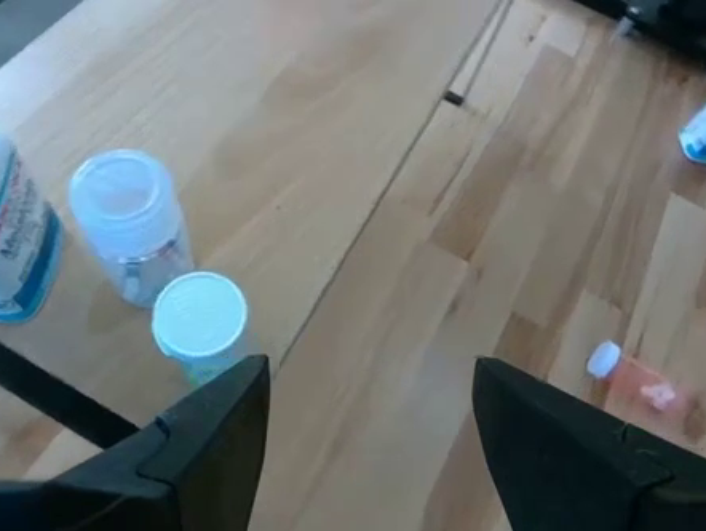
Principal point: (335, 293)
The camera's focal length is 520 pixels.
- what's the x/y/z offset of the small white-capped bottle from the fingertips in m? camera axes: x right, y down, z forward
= (-0.048, -0.012, 0.037)
